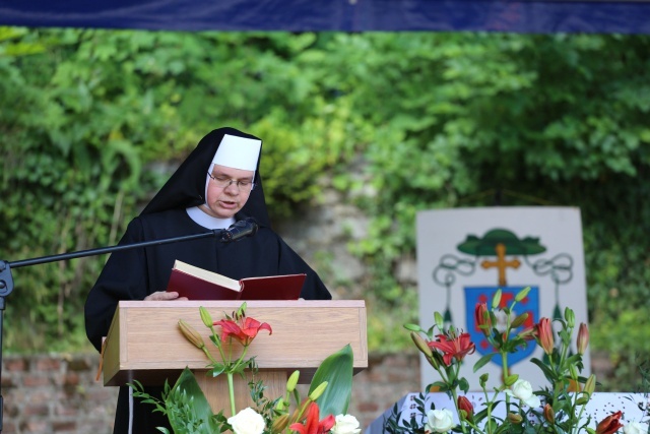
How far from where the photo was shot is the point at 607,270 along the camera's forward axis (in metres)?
16.6

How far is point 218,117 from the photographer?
16641 mm

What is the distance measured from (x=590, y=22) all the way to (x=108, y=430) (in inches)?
185

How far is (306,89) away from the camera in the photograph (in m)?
17.0

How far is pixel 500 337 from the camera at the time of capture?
18.0 ft

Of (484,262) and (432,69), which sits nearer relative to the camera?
(484,262)

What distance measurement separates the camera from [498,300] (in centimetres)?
559

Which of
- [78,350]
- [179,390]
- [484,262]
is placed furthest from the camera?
[78,350]

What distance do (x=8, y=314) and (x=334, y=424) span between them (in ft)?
33.1

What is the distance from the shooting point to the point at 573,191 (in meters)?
17.0

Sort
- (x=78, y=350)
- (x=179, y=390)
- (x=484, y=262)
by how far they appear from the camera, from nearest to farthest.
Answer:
1. (x=179, y=390)
2. (x=484, y=262)
3. (x=78, y=350)

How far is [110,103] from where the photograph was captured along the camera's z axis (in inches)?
631

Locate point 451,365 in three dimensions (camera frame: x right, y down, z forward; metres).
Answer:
(0.31, 0.36, 5.54)

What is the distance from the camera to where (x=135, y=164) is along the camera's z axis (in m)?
15.6

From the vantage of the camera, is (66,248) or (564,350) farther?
(66,248)

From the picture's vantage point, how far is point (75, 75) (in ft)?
51.3

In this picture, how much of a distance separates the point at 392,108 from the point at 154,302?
11.5 metres

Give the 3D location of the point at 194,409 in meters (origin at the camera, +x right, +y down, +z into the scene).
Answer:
(-0.30, 0.45, 5.27)

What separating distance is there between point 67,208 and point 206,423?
1048 centimetres

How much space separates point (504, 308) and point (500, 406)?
115 centimetres

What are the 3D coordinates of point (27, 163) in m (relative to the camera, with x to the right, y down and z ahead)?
(-2.01, -0.36, 15.33)

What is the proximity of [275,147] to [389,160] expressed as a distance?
1027 mm

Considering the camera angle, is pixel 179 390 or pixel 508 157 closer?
pixel 179 390
